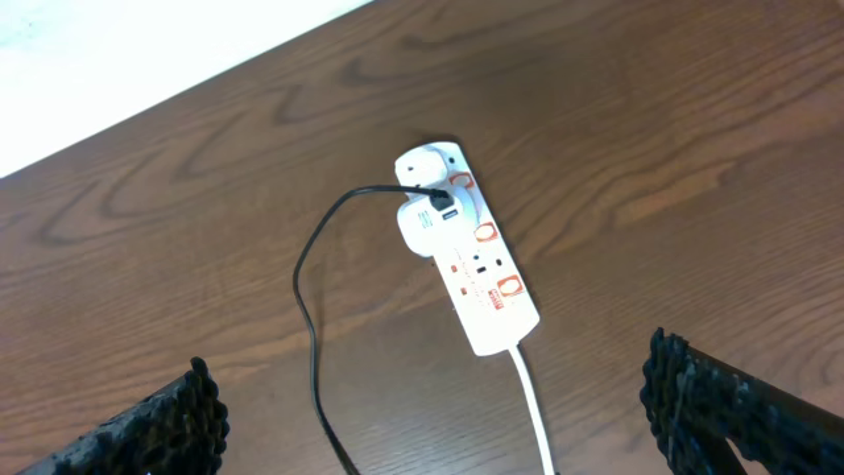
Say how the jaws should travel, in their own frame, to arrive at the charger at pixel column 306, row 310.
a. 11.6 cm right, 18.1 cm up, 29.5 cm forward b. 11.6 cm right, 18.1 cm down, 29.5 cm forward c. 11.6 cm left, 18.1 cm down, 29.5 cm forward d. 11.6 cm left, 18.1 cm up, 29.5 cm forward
c

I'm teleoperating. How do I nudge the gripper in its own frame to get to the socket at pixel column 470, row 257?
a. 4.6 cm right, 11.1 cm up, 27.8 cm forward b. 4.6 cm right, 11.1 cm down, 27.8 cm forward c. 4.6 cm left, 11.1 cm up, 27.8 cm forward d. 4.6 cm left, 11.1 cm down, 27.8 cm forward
b

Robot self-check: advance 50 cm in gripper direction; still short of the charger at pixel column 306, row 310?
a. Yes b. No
b

